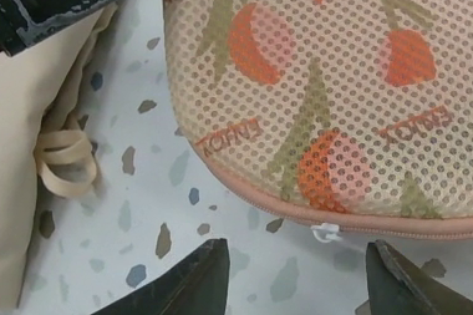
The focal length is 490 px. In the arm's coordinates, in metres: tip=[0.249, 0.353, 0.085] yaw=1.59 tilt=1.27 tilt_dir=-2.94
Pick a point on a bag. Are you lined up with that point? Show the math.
Bag: pixel (418, 61)
Spot straight below the gripper: (380, 283)
Gap right in the picture ≈ 0.040 m
Gap up in the picture ≈ 0.059 m
Picture right, in the arm's axes = (cos(yaw), sin(yaw)) = (cos(1.59), sin(1.59)) = (-0.019, 1.000)
Picture up, in the arm's axes = (-sin(yaw), cos(yaw)) = (-1.000, -0.019)
Move = gap right × picture right + gap up × picture up = 0.040 × (-0.019, 1.000) + 0.059 × (-1.000, -0.019) = (-0.060, 0.039) m
Target = tip + move = (0.249, 0.353) + (-0.060, 0.039) = (0.189, 0.392) m
Distance to move = √((-0.060)² + 0.039²) = 0.072 m
Lined up (within 0.02 m)? 0.072 ≥ 0.02, so no
